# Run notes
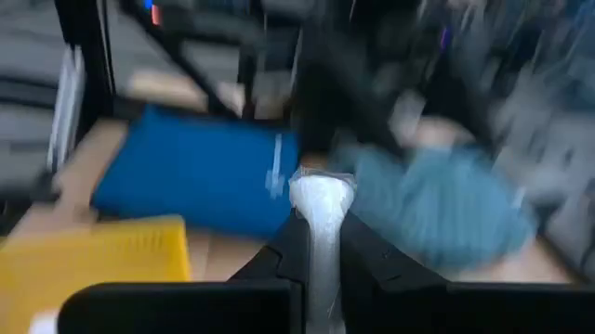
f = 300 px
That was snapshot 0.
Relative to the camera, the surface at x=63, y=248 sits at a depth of 26.1 centimeters.
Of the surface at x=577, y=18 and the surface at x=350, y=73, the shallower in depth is the surface at x=350, y=73.
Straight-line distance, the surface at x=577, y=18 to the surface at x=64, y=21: 447.3 centimeters.
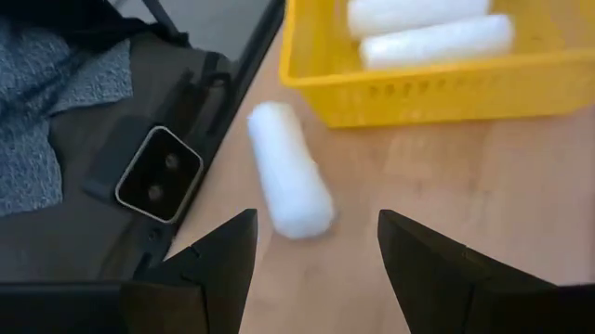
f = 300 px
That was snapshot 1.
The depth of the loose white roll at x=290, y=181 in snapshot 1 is 15.2 centimeters.
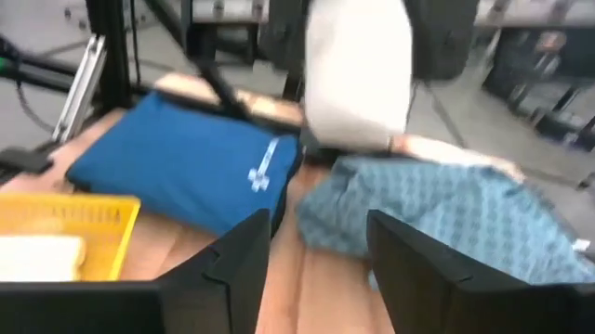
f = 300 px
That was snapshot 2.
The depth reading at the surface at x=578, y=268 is 31.7 centimeters.
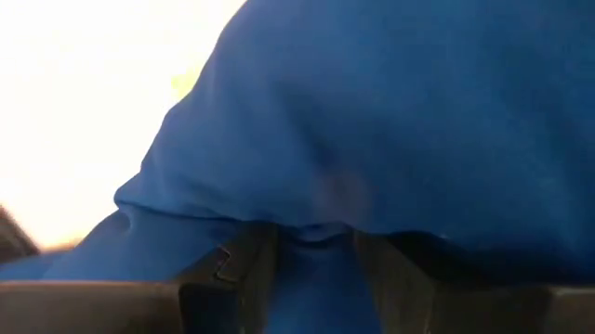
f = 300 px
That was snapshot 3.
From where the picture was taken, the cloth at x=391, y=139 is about 7.2 centimeters away.
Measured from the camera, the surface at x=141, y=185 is 10.5 centimeters away.
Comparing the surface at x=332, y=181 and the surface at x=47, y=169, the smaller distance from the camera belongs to the surface at x=332, y=181.
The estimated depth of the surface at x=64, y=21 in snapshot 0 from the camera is 37.2 centimeters.
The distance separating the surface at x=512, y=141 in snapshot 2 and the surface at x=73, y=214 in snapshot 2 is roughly 373.3 centimeters.
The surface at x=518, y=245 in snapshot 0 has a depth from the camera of 42.0 centimeters.
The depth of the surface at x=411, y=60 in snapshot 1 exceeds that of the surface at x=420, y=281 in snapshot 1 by 8.6 centimeters.
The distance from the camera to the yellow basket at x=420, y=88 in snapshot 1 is 13.6 centimeters.
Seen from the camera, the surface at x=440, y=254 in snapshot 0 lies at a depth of 37.2 centimeters.
